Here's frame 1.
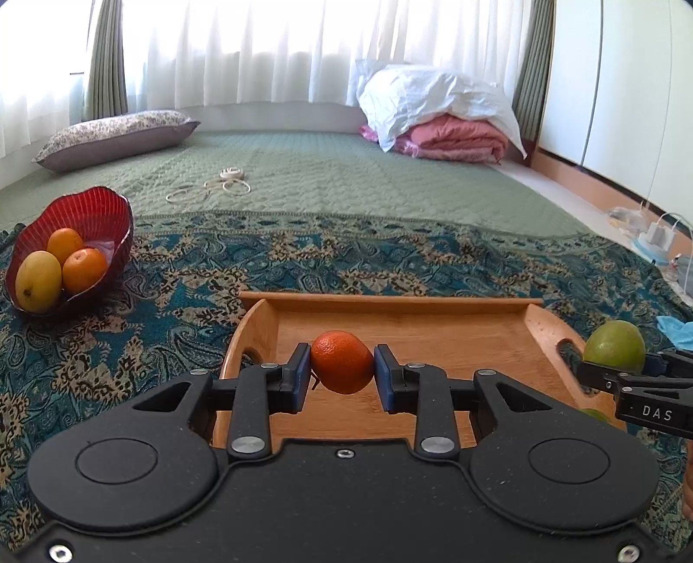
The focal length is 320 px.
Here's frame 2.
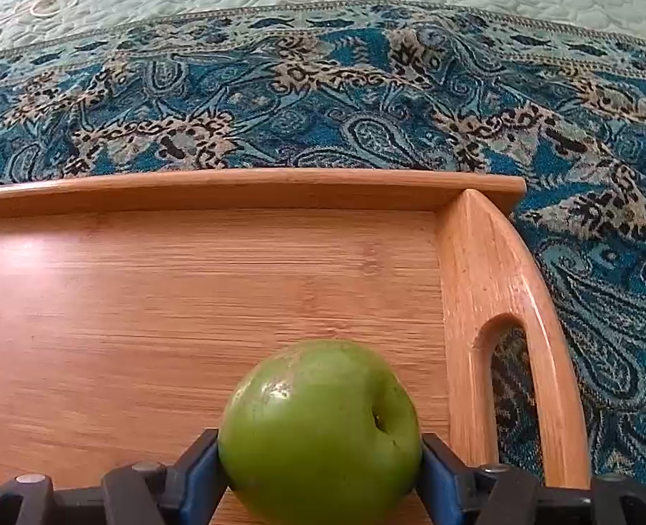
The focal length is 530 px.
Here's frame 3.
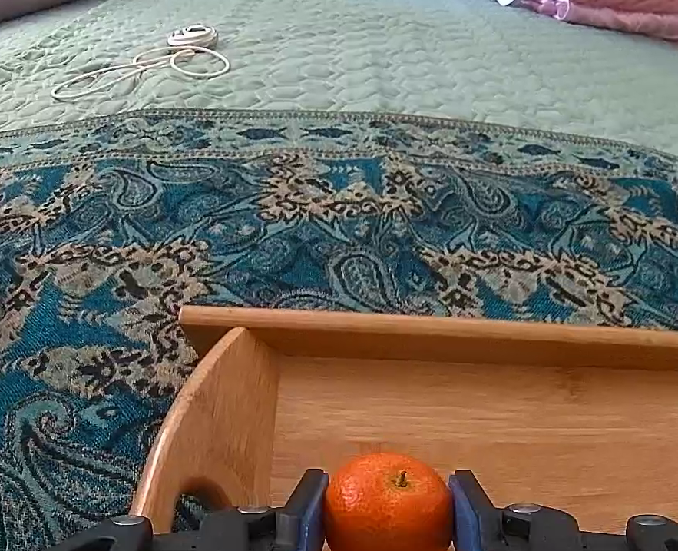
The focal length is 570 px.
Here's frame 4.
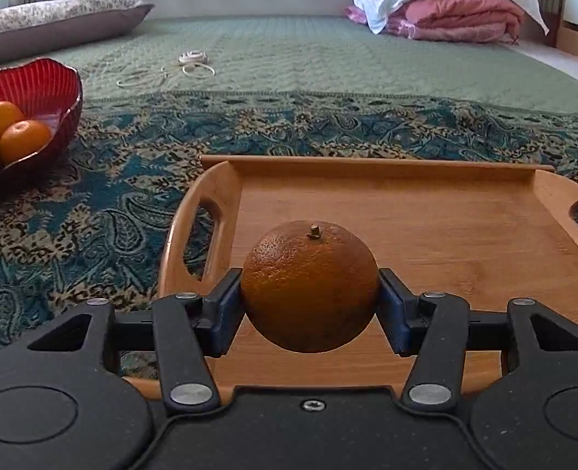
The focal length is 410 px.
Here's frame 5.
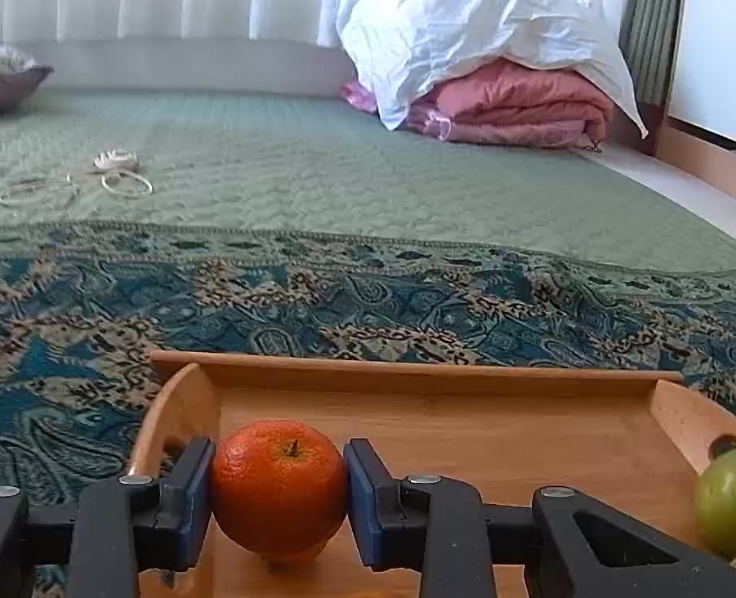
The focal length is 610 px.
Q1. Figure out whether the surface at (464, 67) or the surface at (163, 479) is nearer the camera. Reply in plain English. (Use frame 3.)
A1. It's the surface at (163, 479).

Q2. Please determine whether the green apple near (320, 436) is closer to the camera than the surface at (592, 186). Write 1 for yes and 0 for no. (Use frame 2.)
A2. 1

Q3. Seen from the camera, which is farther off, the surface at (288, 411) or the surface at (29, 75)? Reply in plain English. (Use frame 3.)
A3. The surface at (29, 75) is further.

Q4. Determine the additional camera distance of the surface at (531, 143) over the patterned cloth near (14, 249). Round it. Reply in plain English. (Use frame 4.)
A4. Roughly 0.17m.

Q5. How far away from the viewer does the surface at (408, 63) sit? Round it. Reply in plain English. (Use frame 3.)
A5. Roughly 0.63m.

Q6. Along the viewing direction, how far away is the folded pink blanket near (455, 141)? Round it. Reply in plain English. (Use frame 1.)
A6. 1.19m, roughly.

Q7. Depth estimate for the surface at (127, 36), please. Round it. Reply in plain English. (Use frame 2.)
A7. Roughly 0.45m from the viewpoint.

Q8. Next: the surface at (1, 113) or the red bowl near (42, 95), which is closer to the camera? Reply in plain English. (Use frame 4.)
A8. It looks like the surface at (1, 113) is nearer.

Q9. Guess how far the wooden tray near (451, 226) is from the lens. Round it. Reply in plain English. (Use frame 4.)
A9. Somewhere near 0.33m.

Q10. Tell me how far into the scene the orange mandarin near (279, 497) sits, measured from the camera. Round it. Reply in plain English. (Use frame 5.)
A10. I'd estimate 0.13m.

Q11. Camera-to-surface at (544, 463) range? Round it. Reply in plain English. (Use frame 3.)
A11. The surface at (544, 463) sits about 0.20m away.

